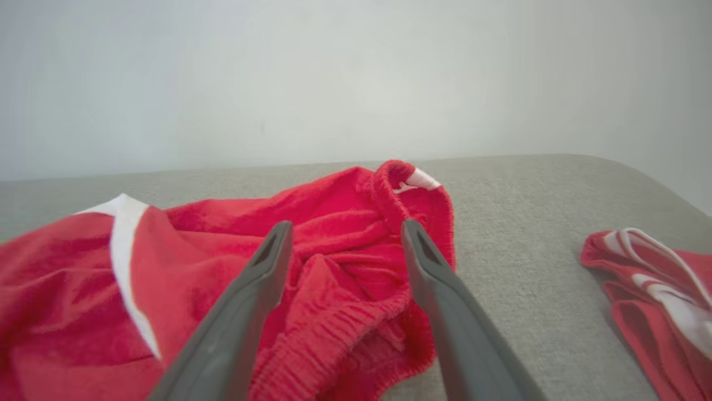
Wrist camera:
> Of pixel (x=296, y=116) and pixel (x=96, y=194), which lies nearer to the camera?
pixel (x=96, y=194)
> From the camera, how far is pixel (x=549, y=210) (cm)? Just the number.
23.4
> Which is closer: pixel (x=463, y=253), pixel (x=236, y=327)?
pixel (x=236, y=327)
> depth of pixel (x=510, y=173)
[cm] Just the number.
29.3
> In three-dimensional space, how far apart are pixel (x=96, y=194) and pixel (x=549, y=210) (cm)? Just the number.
45.0
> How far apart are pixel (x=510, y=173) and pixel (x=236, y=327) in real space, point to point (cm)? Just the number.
30.9
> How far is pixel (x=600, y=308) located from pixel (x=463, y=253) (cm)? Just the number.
8.3
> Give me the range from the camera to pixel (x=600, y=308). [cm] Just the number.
15.7
